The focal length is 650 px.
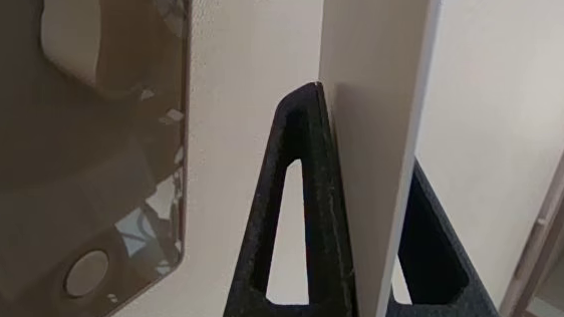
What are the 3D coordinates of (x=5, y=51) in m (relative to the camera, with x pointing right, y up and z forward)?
(-0.052, 0.020, 0.121)

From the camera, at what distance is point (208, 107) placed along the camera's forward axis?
0.22 meters

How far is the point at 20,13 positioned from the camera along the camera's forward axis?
0.12 m

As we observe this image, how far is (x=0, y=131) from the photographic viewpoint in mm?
129

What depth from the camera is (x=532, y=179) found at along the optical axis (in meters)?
0.83

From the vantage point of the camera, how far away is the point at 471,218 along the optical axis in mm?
642

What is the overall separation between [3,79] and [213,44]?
0.10 m

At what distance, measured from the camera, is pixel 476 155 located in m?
0.57

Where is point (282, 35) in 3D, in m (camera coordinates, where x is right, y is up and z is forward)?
(0.000, 0.047, 0.246)

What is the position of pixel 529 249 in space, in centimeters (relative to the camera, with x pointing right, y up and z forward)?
(38.7, -14.2, 103.3)

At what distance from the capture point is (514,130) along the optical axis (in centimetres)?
63.8

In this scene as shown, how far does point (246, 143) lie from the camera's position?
0.25 meters

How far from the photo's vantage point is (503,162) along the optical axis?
653mm
